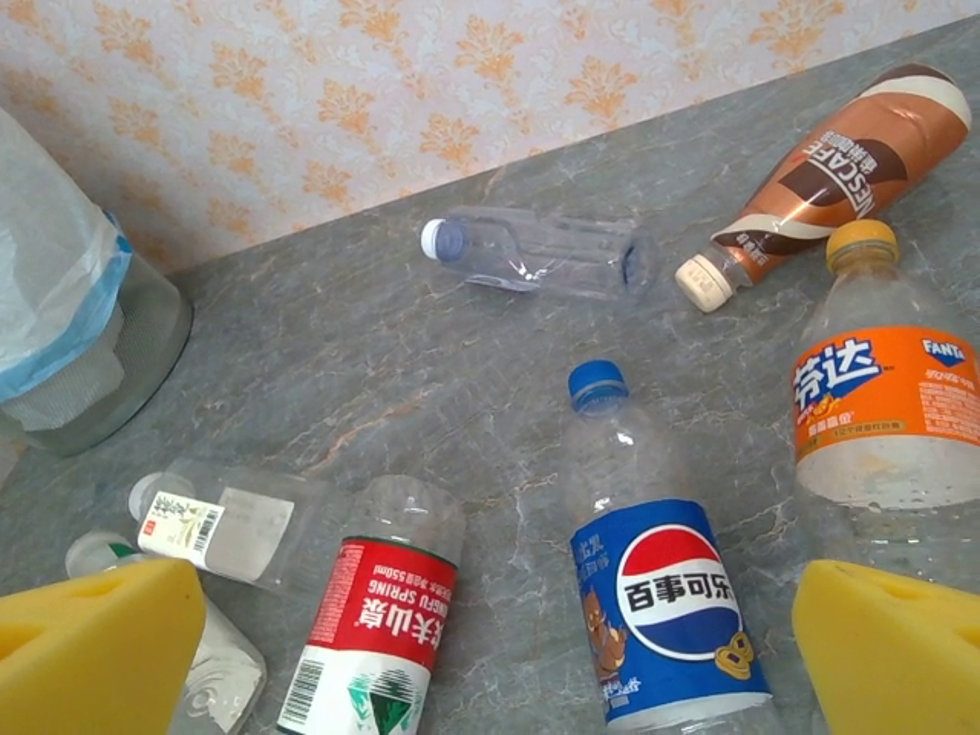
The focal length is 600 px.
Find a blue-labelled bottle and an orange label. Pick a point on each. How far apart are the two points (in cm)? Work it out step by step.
Blue-labelled bottle: at (679, 672), depth ≈ 21.5 cm
Orange label: at (879, 382), depth ≈ 22.6 cm
Offset across the image ≈ 13.2 cm
Depth offset = 22.6 - 21.5 = 1.1 cm
Total distance = √(offset across the image² + depth offset²) = √(13.2² + 1.1²) = 13.2 cm
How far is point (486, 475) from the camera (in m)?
0.366
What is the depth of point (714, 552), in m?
0.248
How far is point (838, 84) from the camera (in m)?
0.420
